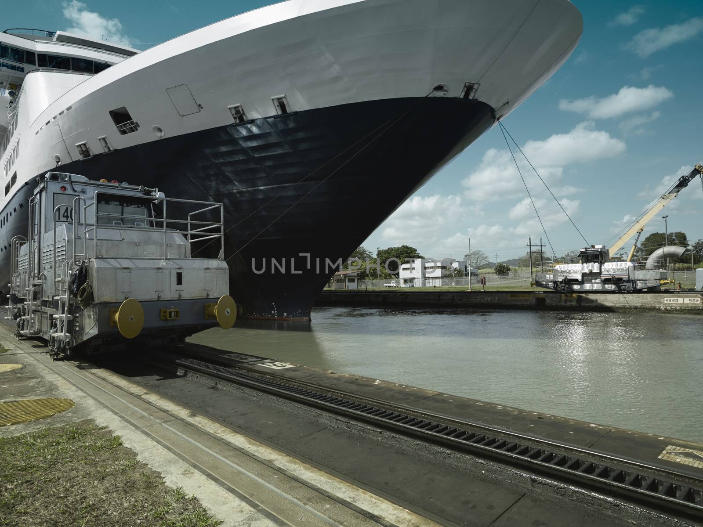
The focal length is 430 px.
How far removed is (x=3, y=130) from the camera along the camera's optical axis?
27.6 m

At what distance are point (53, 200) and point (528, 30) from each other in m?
10.6

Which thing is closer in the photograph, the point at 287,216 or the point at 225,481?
the point at 225,481

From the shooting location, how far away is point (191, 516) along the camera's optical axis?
8.33 ft

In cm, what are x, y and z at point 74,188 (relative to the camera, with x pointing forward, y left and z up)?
(800, 520, 142)

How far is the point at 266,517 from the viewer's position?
2576 millimetres

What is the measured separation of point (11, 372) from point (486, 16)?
1110 cm

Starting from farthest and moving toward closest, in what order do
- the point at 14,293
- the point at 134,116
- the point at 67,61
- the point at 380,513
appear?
the point at 67,61 > the point at 134,116 > the point at 14,293 > the point at 380,513

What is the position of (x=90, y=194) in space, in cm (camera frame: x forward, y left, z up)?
(805, 494, 131)

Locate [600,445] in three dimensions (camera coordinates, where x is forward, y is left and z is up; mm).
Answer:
(3615, -2119, -1551)

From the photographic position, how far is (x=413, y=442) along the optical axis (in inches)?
148

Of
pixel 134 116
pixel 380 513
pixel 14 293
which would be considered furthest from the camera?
pixel 134 116

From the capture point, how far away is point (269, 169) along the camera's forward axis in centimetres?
1167

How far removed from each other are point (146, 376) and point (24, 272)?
5090 millimetres

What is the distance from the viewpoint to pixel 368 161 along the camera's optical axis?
11.2 m

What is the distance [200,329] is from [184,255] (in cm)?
157

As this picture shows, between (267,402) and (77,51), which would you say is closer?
(267,402)

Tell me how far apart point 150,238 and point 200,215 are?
591cm

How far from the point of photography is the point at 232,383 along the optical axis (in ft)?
20.1

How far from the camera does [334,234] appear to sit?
1246 cm

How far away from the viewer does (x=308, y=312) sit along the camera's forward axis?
45.6ft

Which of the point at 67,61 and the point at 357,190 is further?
the point at 67,61

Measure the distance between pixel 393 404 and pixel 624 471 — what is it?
2324mm
